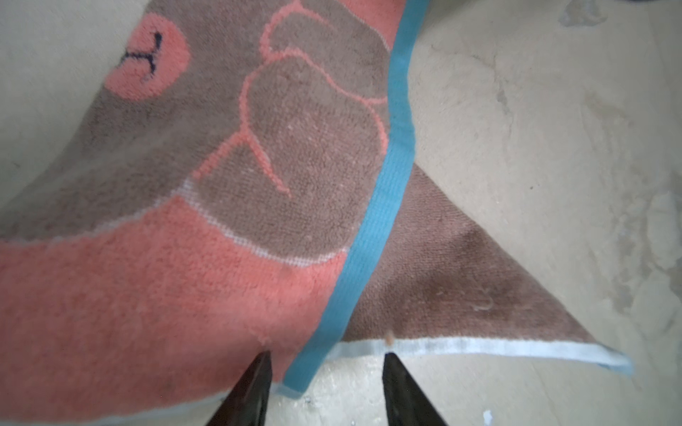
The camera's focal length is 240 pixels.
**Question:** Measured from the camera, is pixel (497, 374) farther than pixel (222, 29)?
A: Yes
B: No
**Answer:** A

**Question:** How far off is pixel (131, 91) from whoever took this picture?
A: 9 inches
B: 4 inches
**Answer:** B

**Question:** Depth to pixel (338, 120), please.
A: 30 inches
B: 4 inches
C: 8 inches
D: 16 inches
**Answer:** B

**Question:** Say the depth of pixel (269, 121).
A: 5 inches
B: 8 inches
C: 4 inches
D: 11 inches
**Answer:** C

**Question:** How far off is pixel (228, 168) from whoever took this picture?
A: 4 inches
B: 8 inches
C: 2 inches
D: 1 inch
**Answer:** A

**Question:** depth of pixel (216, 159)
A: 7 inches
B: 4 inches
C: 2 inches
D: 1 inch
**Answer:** B

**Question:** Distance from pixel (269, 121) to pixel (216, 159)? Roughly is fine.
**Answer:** 1 inch

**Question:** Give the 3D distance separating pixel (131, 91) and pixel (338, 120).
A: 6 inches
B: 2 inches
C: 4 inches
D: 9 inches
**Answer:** C

